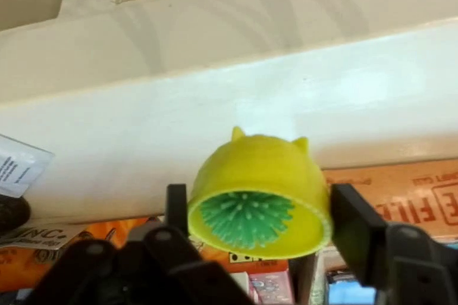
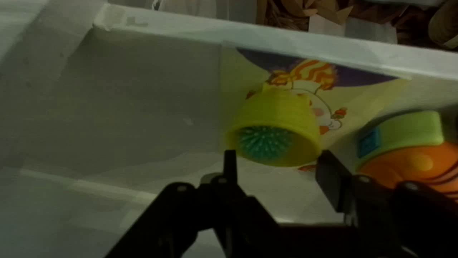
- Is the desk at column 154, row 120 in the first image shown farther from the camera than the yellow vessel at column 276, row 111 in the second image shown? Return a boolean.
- True
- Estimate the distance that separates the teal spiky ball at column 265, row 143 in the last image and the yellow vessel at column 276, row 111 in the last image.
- Around 2.7 cm.
